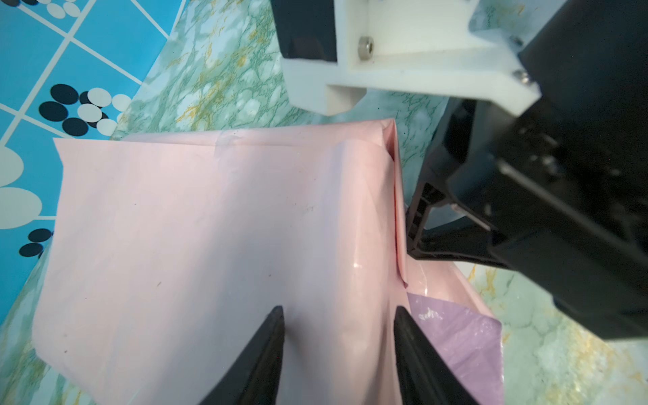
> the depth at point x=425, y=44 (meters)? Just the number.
0.072
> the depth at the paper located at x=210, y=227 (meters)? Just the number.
0.120
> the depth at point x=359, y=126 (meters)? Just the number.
0.104
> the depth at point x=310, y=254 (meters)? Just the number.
0.095
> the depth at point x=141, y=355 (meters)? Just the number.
0.112
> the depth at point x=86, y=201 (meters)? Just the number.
0.156
